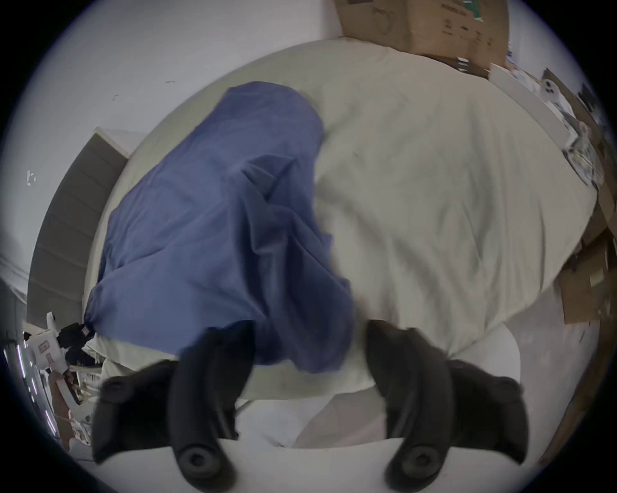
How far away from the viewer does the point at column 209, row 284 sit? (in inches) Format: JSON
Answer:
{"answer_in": 6.7}
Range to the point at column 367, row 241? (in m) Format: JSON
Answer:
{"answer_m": 0.130}
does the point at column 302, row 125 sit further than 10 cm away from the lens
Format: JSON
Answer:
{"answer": true}
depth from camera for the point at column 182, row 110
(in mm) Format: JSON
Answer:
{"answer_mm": 505}
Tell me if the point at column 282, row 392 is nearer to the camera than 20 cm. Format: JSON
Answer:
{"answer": true}
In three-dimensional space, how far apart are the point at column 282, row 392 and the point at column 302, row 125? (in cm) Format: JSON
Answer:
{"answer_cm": 29.7}
